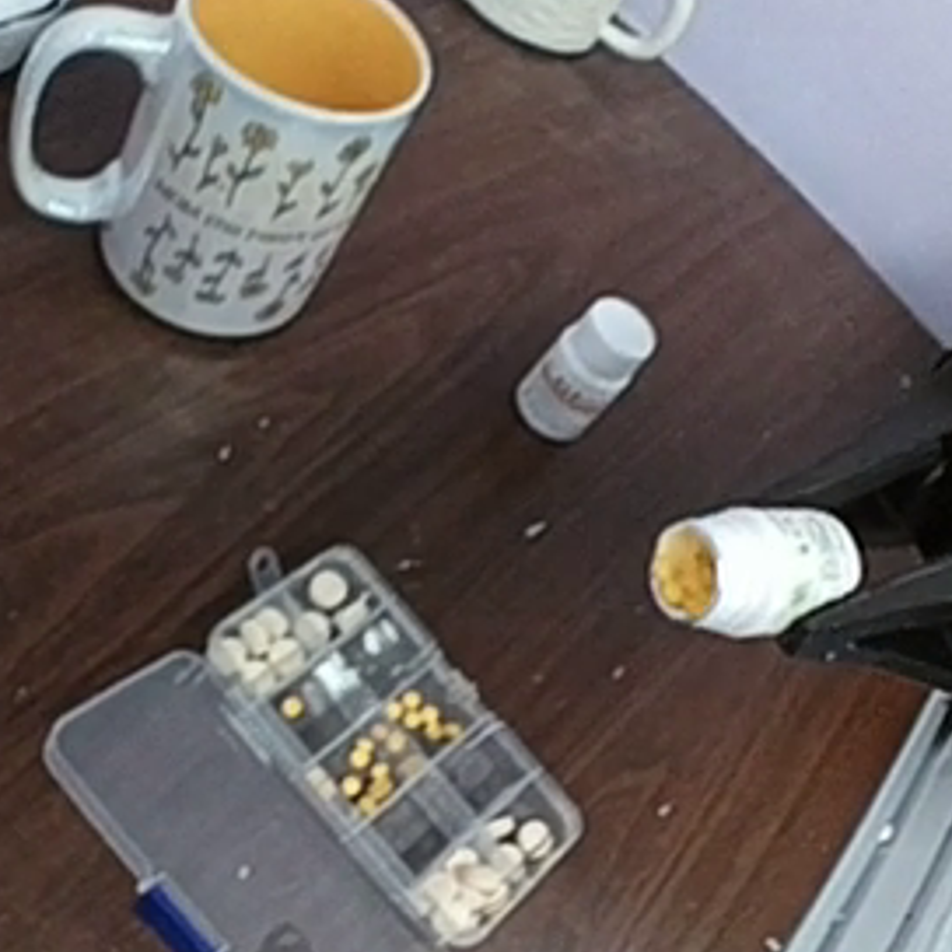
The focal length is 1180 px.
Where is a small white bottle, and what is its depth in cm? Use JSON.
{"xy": [607, 344], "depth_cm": 43.7}
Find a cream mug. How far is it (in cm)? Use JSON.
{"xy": [281, 22], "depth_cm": 38.8}
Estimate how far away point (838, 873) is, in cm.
43.6
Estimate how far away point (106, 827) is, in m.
0.307
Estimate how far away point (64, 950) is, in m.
0.313
